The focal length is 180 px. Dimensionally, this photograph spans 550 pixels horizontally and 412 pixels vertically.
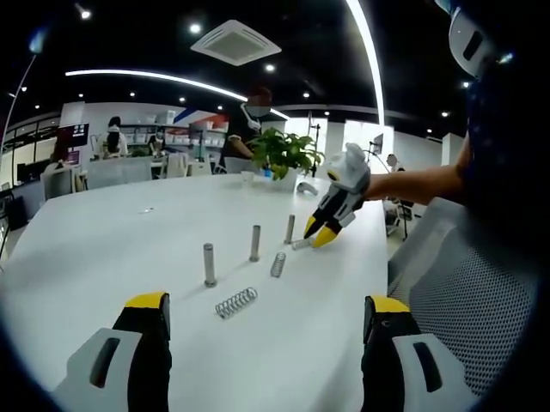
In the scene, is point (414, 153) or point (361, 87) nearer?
point (361, 87)

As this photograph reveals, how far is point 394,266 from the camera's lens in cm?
28.7

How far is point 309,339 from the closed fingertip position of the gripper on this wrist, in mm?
83

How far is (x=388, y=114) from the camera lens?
3.378 m

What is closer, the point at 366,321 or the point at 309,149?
the point at 366,321

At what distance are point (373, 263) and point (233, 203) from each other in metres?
0.455

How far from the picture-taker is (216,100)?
177.90 inches

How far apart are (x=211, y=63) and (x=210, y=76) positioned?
56.6 cm

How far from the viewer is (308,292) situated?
0.726ft

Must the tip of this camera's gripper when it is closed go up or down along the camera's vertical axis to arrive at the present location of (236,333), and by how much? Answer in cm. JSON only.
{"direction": "down", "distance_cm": 6.0}

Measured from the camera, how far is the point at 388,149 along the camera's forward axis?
3.943 meters

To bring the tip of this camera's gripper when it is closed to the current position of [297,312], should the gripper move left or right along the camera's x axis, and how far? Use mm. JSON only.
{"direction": "right", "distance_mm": 26}

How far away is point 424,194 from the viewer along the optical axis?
0.283 meters

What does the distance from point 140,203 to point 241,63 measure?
3.075 metres

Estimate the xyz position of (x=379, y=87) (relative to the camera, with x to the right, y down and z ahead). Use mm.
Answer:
(1974, -2292, 2286)

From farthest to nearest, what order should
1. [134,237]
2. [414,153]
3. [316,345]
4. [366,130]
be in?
[366,130] > [414,153] > [134,237] > [316,345]

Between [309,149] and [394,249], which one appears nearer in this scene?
[309,149]

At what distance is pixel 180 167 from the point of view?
101.53 inches

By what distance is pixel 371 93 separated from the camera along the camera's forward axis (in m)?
3.042

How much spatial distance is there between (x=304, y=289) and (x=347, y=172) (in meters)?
0.201

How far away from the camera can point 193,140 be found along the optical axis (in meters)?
3.877

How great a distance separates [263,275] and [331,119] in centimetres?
570.6

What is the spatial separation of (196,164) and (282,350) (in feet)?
10.948

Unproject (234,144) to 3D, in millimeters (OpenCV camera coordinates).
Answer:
(-313, -567, 1428)

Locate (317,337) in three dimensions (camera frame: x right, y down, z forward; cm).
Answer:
(4.7, 12.8, 14.8)

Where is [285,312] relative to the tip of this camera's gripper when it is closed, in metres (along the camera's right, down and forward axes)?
(0.013, 0.055, 0.068)

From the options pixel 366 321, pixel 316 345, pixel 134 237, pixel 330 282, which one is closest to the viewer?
pixel 366 321
